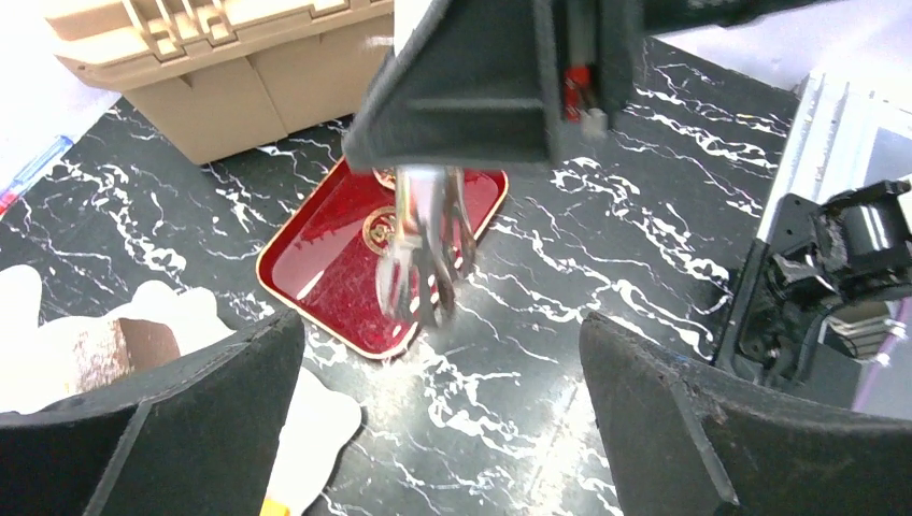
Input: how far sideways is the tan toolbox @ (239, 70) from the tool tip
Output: The lateral move that lines the hand up with the tan toolbox is 17.8 cm to the left.
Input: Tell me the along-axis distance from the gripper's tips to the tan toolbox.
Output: Moving straight along its axis, the tool tip reaches the level of the tan toolbox after 30.1 cm.
